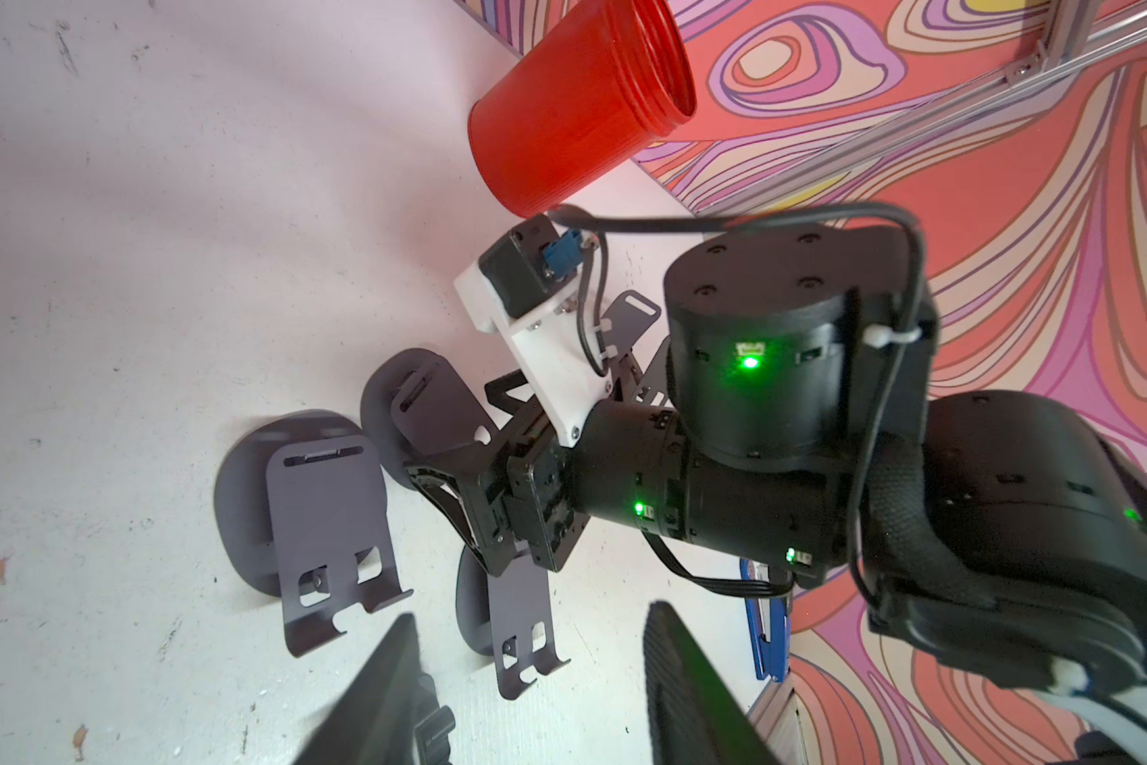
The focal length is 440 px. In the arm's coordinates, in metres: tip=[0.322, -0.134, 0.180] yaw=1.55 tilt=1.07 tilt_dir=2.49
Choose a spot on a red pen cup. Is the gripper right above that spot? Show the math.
Red pen cup: pixel (596, 94)
Spot straight below the gripper: (251, 590)
Gap right in the image ≈ 0.130 m
Gap up in the image ≈ 0.298 m
Image right, in the arm's axes = (cos(yaw), sin(yaw)) = (cos(1.55), sin(1.55)) = (0.021, 1.000)
Image up, in the arm's axes = (-sin(yaw), cos(yaw)) = (-1.000, 0.021)
Move = gap right · image right + gap up · image up = 0.130 · (0.021, 1.000) + 0.298 · (-1.000, 0.021) = (-0.295, 0.136) m
New position = tip + move = (0.322, -0.134) + (-0.295, 0.136) = (0.027, 0.002) m
Distance to move = √((-0.295)² + 0.136²) = 0.325 m
Lined up (within 0.02 m)? 0.325 ≥ 0.02, so no
